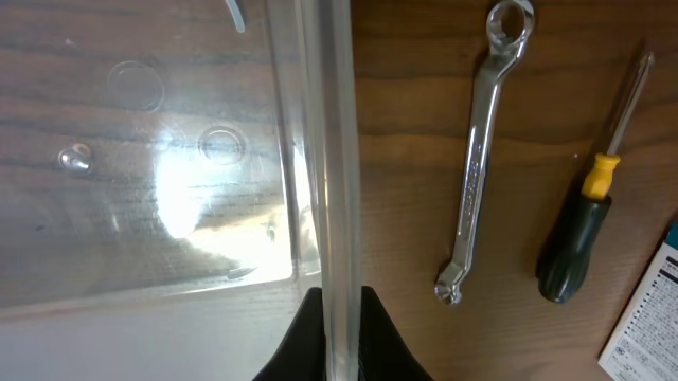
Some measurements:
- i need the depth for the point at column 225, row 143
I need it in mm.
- 151 mm.
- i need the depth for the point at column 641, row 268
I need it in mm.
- 241 mm.
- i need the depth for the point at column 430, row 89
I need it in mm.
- 154 mm.
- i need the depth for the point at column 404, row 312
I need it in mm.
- 224 mm.
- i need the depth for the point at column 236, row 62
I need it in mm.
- 137 mm.
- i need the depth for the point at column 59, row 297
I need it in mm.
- 177 mm.
